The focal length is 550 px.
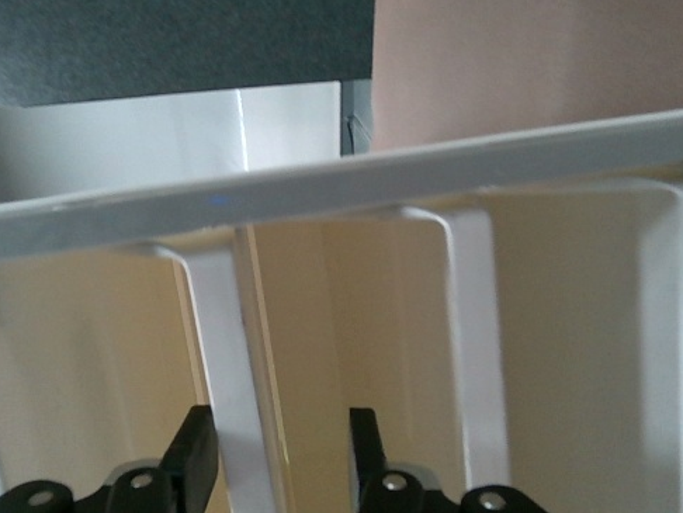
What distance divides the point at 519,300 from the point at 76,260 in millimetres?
169

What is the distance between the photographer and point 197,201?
0.414ft

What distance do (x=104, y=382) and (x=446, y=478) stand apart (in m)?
0.13

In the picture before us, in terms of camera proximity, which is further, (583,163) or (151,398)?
(151,398)

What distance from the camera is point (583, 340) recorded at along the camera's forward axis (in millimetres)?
212

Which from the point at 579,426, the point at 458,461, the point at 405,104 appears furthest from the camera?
the point at 405,104

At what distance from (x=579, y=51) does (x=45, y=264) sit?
0.23 metres

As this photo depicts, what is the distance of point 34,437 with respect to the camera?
15.2cm

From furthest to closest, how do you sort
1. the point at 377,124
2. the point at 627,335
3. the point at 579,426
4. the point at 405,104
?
the point at 377,124, the point at 405,104, the point at 579,426, the point at 627,335

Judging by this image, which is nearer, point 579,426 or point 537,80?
point 579,426

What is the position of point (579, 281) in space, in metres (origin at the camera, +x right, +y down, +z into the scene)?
(0.087, 0.009, 0.204)

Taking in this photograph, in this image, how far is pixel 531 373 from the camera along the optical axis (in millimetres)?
229

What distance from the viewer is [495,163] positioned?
136mm

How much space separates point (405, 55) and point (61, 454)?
1.364 ft

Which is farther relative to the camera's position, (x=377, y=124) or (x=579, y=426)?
(x=377, y=124)

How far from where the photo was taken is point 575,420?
22.5 centimetres

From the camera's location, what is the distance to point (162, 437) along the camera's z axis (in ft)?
0.85

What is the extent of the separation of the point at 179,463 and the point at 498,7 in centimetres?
29.3

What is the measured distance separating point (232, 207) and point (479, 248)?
2.53 inches

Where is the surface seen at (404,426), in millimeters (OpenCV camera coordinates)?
(29, 79, 254)

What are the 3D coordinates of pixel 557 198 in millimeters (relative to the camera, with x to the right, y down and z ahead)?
(74, -20, 191)

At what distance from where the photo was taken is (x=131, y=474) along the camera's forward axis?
0.385ft

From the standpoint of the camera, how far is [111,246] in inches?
5.04
